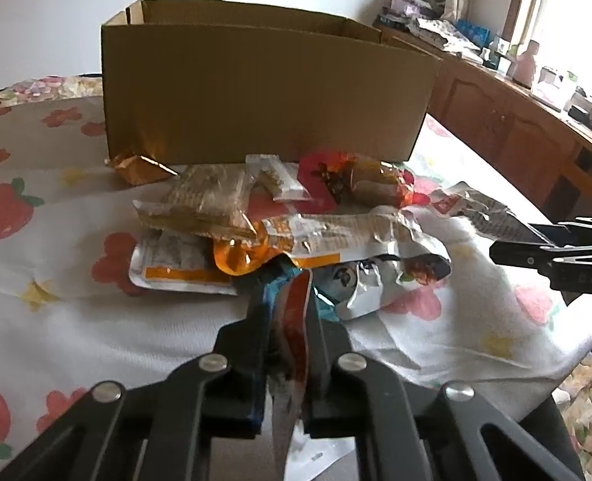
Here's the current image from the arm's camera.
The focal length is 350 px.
please estimate depth for the spot at (187, 115)
(in cm) Digits only.

24.9

i need the depth for the spot at (200, 384)
(in cm) Digits only.

7.3

Please report the distance between the lens and the spot at (441, 34). (in cm) Digits only.

146.4

The spot at (78, 306) closer than the spot at (534, 101)? Write 1 for yes and 0 for no.

1

Tell me the distance from the viewpoint to the spot at (234, 471). (in cm) Digits only.

12.3

